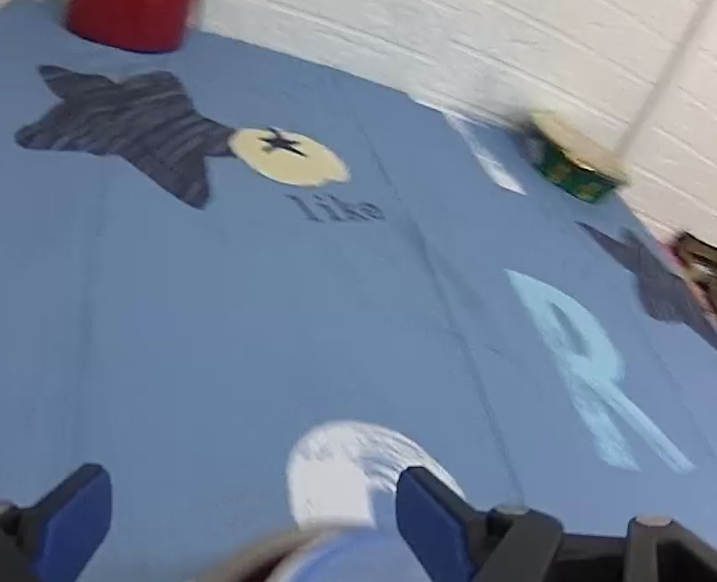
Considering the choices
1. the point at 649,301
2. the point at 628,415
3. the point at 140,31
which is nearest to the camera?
the point at 628,415

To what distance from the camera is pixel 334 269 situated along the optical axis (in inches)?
17.70

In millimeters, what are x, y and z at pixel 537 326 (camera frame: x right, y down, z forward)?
(145, 27, 512)

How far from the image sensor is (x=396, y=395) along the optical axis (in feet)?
1.248

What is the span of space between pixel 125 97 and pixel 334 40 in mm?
342

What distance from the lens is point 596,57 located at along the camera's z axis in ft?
2.813

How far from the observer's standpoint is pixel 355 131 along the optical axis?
0.660 metres

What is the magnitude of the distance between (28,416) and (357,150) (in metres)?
0.440

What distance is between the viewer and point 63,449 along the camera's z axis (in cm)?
25.7

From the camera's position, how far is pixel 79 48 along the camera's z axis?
0.566 meters

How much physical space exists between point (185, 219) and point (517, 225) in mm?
364

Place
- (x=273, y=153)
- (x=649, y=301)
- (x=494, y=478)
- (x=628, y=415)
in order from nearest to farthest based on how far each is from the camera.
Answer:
(x=494, y=478) < (x=628, y=415) < (x=273, y=153) < (x=649, y=301)

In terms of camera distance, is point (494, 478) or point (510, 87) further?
point (510, 87)

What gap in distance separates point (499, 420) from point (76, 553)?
13.06 inches

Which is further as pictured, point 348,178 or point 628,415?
point 348,178

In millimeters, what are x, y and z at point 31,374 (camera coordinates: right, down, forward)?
(-154, 39, 278)

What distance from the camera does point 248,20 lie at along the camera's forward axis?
0.740m

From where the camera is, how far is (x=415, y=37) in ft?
2.613

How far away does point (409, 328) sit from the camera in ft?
1.431

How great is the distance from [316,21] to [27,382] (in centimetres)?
62.3

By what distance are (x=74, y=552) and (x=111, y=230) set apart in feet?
1.010

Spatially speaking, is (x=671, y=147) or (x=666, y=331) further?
(x=671, y=147)

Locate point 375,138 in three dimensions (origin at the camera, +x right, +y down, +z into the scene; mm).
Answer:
(20, -158, 666)
